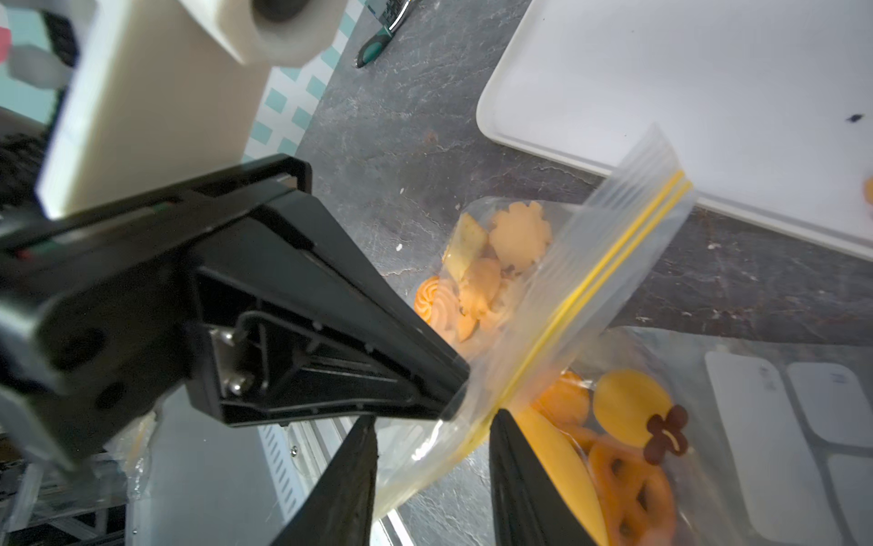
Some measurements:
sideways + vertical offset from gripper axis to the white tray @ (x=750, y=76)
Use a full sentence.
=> To center the white tray @ (x=750, y=76) on the tool axis, the gripper moves 0.171 metres right and 0.099 metres up.
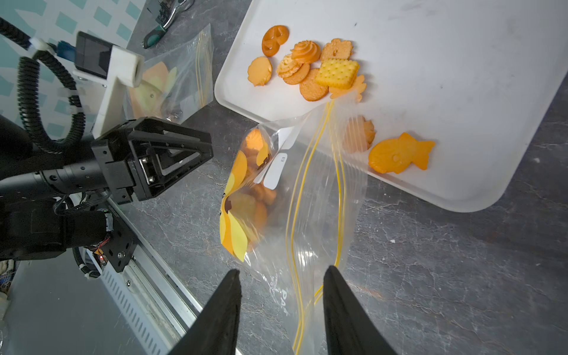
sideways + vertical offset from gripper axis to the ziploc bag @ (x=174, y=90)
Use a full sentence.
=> To center the ziploc bag @ (x=174, y=90) on the tool axis, the gripper moves 0.212 metres left and 0.046 metres up.
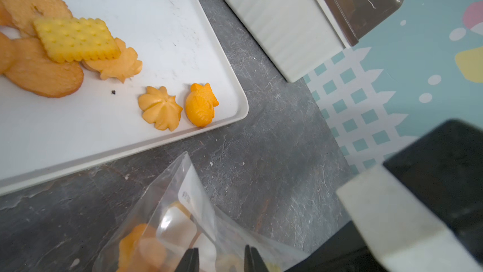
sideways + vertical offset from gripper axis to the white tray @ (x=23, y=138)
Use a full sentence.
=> To center the white tray @ (x=23, y=138) on the tool axis, the gripper moves 0.119 metres left and 0.043 metres up.
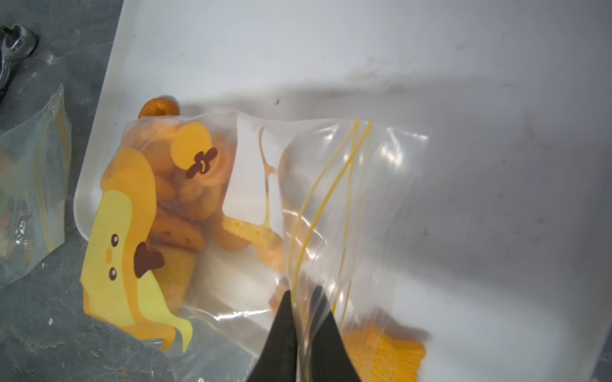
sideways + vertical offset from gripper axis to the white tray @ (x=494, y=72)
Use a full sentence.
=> To center the white tray @ (x=494, y=72) on the tool axis, the gripper moves 0.111 metres right and 0.087 metres up.
